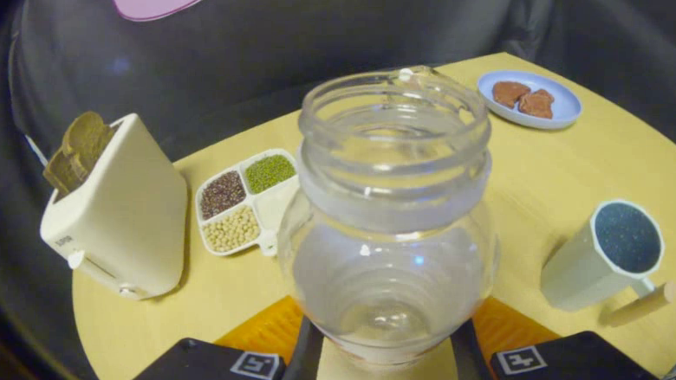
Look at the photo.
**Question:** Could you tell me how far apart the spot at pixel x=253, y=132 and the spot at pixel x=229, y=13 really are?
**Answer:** Around 295 mm.

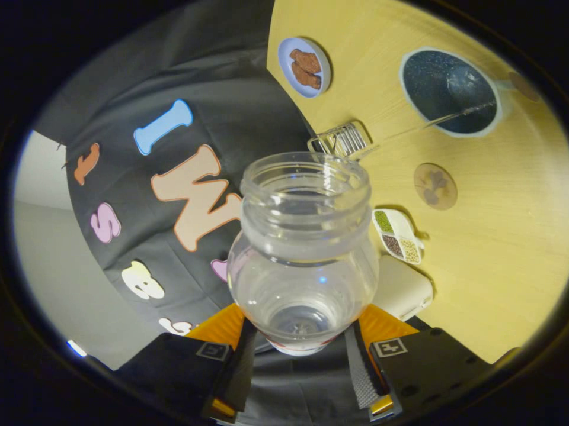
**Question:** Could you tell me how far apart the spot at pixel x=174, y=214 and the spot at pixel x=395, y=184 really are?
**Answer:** Around 744 mm.

